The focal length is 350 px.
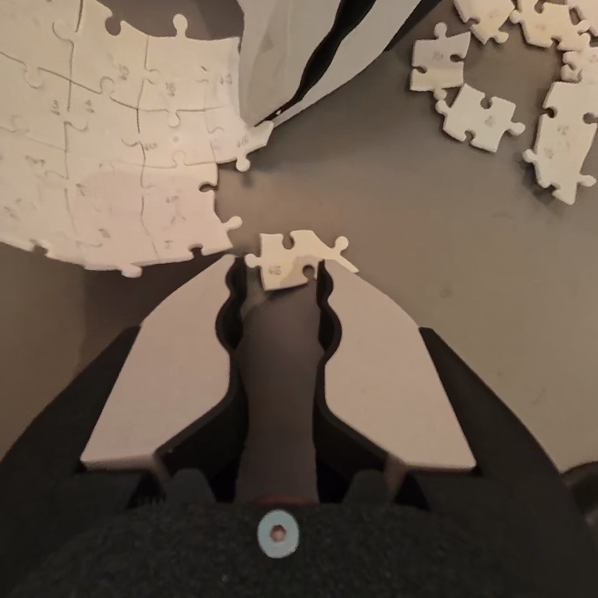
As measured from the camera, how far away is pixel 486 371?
15.1 cm

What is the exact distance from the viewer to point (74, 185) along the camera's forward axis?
4.61 inches

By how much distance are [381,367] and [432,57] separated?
162 mm

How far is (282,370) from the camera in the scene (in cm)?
14.1

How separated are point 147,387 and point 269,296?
7.6 centimetres

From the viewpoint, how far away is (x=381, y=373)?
0.08 m

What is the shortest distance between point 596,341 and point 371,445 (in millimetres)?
149

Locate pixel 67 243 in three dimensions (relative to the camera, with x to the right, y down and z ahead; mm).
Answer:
(-70, -17, 102)

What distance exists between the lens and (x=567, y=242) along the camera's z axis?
0.539 feet

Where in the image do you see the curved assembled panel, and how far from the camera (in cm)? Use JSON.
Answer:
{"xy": [55, 127], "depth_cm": 11.6}

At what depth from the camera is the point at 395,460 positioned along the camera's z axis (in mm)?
64

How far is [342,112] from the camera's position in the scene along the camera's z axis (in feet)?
0.53

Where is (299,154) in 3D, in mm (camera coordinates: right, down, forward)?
(0, -65, 155)

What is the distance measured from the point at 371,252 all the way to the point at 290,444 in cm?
8.6

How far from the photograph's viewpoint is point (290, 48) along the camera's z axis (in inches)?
4.38
